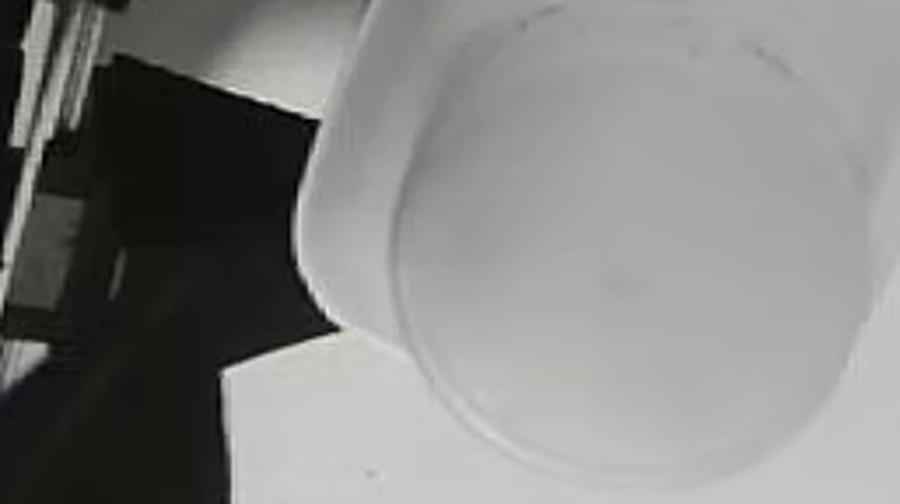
Width across the round cap, please. about 0.038 meters
